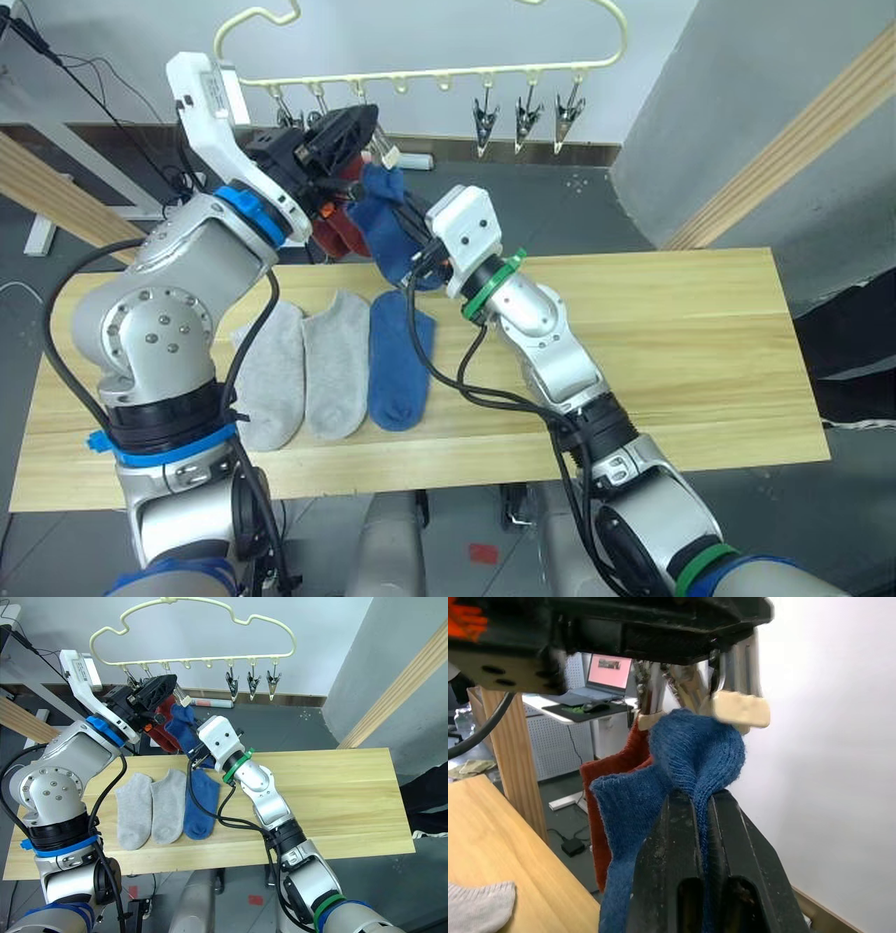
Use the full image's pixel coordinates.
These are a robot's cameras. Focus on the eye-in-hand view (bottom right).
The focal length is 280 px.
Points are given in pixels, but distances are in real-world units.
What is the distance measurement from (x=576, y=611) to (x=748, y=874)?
0.079m

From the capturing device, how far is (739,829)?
0.230 ft

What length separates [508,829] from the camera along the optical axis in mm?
354

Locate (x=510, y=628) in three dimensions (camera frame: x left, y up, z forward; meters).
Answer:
(0.038, 0.032, 0.065)

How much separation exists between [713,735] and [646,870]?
57mm

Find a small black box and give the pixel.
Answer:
(575,846)

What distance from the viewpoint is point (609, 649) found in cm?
9.0

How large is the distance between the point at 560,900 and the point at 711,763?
24.6 cm

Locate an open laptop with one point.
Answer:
[603,675]

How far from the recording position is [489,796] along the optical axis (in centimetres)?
42.2

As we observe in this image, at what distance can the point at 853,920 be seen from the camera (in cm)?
81.0

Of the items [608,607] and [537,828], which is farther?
[537,828]

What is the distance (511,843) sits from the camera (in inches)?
13.04

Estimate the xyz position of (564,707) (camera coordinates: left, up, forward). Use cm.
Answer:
(41.3, 20.4, 105.1)

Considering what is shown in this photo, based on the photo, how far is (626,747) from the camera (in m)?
0.173

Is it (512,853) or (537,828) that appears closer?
(512,853)

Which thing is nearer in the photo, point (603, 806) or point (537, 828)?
point (603, 806)

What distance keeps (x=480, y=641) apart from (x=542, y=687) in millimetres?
22

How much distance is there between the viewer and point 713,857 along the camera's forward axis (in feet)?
0.229

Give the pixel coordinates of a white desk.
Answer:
(537, 702)
